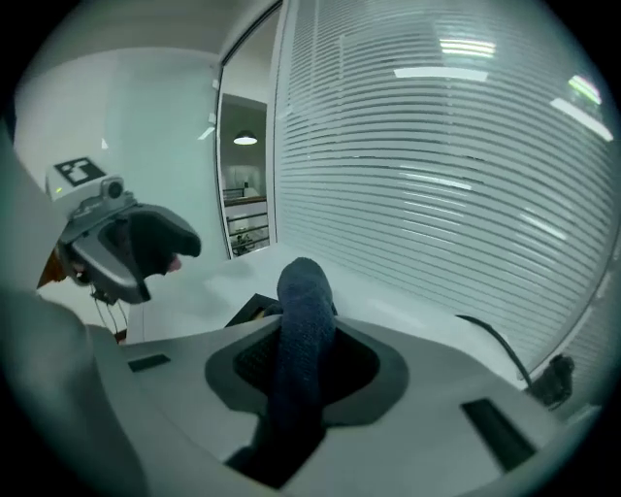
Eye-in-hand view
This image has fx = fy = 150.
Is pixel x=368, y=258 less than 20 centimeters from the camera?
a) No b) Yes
a)
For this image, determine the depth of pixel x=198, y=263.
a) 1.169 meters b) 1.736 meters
a)
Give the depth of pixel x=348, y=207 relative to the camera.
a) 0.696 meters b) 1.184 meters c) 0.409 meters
c)
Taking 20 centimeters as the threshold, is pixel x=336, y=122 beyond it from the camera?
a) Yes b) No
a)
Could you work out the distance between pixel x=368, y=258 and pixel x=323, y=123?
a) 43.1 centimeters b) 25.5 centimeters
a)
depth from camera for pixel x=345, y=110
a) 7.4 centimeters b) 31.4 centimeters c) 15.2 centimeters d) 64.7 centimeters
b)
